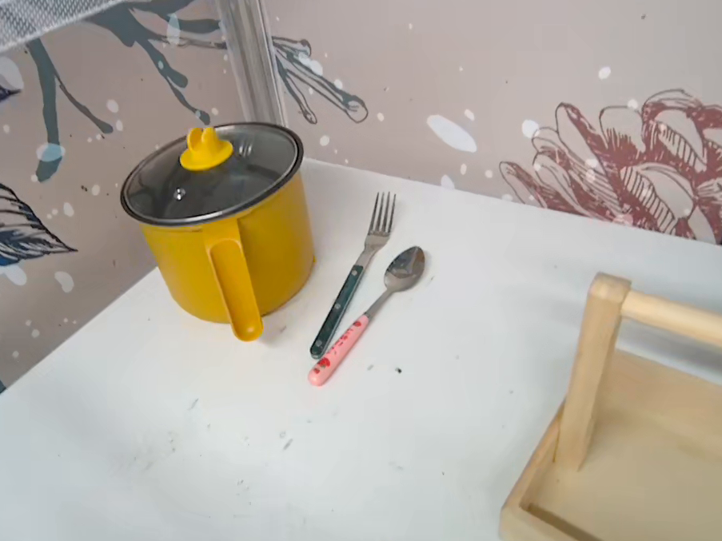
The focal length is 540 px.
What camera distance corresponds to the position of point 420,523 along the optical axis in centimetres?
35.2

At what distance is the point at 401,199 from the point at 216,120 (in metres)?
0.275

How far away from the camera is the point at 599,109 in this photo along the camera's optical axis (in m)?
0.560

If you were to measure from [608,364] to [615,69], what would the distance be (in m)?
0.329

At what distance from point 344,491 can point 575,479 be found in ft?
0.510

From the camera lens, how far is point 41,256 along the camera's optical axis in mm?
557

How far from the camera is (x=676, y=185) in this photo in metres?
0.557

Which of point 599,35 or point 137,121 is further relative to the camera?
point 137,121

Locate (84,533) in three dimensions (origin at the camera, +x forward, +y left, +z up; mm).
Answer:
(365, 205, -181)

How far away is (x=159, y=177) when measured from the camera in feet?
1.591

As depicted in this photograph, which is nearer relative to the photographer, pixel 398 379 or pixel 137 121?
pixel 398 379

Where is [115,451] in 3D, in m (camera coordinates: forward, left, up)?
(0.417, 0.204, -0.140)

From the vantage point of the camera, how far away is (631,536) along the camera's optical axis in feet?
1.096

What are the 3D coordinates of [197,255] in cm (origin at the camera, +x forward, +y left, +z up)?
(45.2, 14.1, 1.2)

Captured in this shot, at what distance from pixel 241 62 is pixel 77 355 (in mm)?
416

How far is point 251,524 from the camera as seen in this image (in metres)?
0.361

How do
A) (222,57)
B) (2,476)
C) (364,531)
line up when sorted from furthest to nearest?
1. (222,57)
2. (2,476)
3. (364,531)

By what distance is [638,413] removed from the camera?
1.314 ft

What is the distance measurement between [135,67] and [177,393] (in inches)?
14.29

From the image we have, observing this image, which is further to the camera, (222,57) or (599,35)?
(222,57)

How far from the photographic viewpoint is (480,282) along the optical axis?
0.526 meters

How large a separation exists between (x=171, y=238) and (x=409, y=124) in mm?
348

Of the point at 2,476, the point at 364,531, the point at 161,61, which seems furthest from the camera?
the point at 161,61
